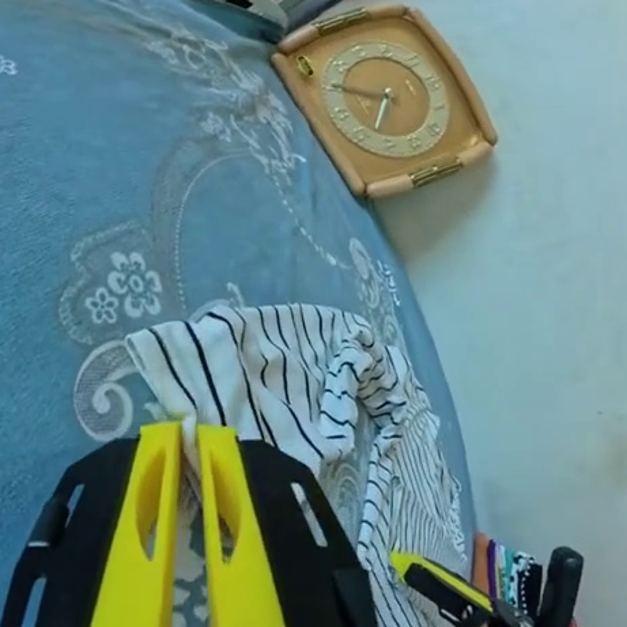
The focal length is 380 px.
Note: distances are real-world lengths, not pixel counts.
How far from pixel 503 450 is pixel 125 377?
1.53m

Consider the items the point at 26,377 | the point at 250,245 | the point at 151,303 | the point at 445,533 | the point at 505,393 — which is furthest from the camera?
the point at 505,393

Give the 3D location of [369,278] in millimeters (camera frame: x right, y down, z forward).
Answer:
(125, -81, 889)

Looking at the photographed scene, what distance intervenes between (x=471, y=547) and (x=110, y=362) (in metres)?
1.53

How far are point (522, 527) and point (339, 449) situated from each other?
1599 millimetres

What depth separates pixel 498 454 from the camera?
55.36 inches

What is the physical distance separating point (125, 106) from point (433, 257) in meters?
1.08

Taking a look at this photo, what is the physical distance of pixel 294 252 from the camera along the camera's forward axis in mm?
579

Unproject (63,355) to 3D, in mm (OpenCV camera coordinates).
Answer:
(-150, 18, 200)

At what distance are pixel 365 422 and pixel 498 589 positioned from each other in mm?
1138

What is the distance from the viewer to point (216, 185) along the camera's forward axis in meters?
0.46

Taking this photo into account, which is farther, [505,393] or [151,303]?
[505,393]

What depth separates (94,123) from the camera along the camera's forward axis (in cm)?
31.6

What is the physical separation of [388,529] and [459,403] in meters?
0.93

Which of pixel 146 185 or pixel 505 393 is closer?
pixel 146 185

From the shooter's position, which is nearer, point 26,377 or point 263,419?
point 26,377

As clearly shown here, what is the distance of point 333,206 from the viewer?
86.3 cm

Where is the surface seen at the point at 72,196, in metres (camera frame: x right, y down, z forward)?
(-0.173, -0.103, 0.259)

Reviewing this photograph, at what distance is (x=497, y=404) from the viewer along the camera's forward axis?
135.6 centimetres

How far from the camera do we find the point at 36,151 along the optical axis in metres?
0.24

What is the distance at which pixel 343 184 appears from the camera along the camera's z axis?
102.7 cm

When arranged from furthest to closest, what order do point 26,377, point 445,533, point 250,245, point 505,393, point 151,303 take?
1. point 505,393
2. point 445,533
3. point 250,245
4. point 151,303
5. point 26,377

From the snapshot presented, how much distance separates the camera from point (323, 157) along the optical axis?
97.0 cm
